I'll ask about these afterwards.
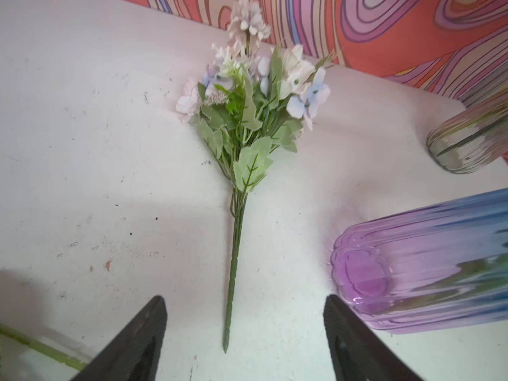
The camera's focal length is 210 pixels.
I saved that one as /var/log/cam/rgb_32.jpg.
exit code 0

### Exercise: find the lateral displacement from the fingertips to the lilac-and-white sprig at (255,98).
1.3 cm right

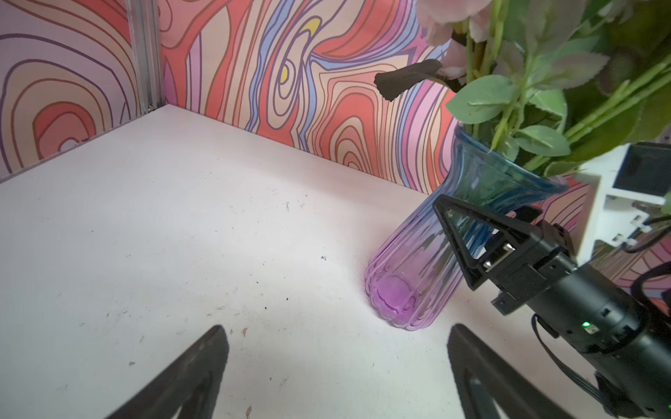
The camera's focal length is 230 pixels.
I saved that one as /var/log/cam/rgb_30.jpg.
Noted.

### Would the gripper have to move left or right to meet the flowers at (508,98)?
Right

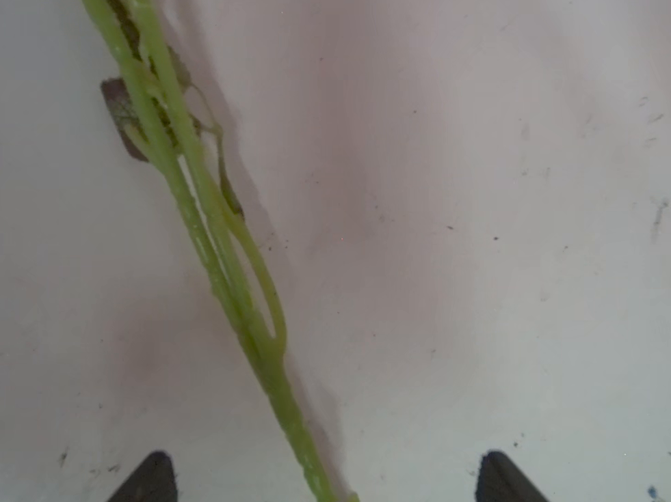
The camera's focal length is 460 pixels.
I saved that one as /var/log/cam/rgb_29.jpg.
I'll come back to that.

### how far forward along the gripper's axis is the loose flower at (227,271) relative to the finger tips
4.1 cm

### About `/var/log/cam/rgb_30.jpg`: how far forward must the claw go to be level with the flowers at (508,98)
12.7 cm

